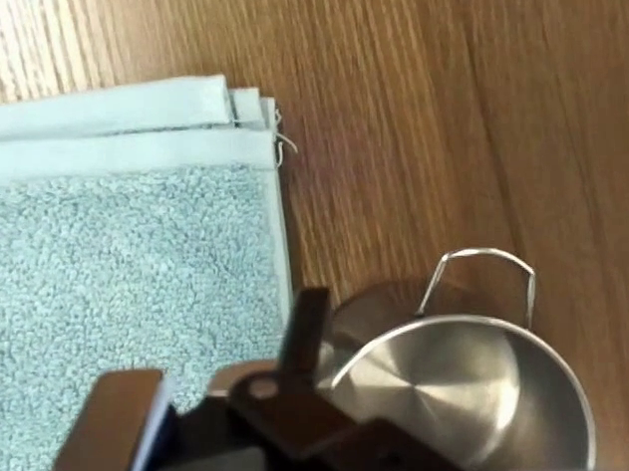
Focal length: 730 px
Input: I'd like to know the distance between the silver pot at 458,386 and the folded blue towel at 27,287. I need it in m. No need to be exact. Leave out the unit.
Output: 0.16
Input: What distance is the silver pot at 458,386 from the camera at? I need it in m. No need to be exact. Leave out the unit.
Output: 0.27
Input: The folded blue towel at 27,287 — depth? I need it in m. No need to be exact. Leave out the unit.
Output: 0.27
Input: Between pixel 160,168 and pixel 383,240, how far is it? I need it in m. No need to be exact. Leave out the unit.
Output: 0.08
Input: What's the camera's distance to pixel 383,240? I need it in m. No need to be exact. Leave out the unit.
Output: 0.28
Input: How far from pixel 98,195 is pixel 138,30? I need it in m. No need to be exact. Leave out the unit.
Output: 0.06
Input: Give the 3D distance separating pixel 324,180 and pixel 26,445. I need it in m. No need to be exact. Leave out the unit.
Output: 0.14
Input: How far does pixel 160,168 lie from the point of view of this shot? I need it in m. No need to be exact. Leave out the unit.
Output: 0.26
